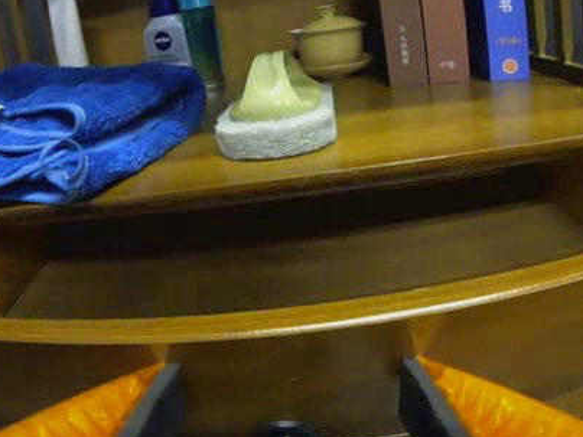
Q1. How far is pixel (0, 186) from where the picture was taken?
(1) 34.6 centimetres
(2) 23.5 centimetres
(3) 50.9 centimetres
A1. 2

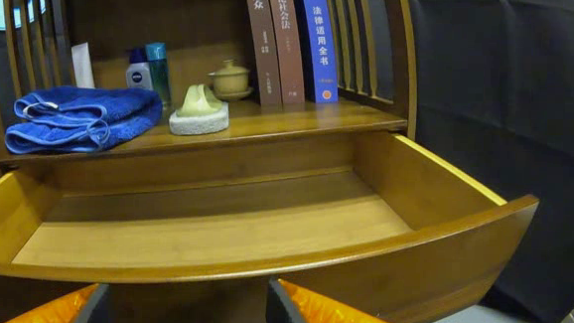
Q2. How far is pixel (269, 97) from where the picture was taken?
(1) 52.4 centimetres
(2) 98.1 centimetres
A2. 1

